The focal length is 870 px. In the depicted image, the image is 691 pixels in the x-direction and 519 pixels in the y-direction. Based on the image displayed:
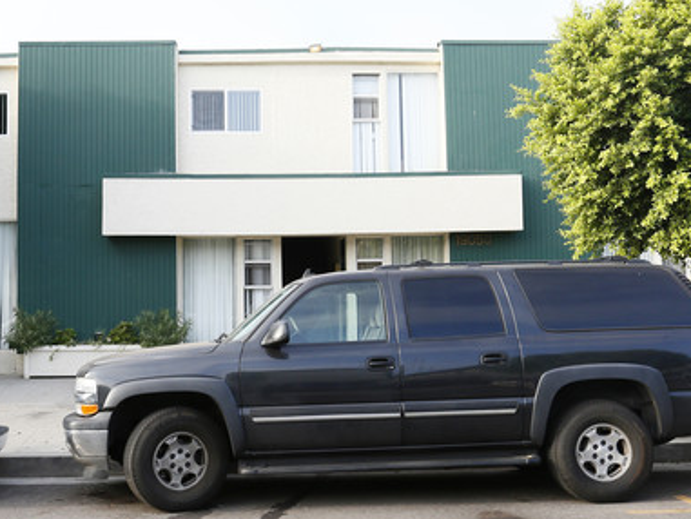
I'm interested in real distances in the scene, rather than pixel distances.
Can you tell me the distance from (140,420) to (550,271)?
366 centimetres

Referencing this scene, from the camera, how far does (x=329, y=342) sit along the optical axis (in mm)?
7147

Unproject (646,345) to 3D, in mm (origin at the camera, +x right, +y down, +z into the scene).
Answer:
(2447, 698, 7325)

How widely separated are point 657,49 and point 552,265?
13.3 feet

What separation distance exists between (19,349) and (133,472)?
33.2ft

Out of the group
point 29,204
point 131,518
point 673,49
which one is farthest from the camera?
point 29,204

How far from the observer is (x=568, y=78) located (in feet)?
35.9

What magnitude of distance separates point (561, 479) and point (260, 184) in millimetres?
10465

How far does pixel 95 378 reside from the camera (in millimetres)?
6927

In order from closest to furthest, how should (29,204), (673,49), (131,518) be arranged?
(131,518) < (673,49) < (29,204)

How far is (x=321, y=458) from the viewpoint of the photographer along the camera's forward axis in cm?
703

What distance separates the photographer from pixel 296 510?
7126 mm

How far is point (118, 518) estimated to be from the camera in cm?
687

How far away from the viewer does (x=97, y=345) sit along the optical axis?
16301 millimetres

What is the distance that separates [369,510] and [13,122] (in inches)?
517

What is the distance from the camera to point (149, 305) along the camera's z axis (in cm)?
1694

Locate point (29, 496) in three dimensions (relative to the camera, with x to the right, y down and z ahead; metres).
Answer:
(-2.84, 2.12, 7.78)

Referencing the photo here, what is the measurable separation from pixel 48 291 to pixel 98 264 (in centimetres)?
110

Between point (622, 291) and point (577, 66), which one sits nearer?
point (622, 291)

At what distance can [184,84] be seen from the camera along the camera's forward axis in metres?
17.3

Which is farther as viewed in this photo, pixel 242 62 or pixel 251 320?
pixel 242 62

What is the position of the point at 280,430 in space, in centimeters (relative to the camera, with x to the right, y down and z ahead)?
(-52, 135, 693)

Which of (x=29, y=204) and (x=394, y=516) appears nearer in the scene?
(x=394, y=516)
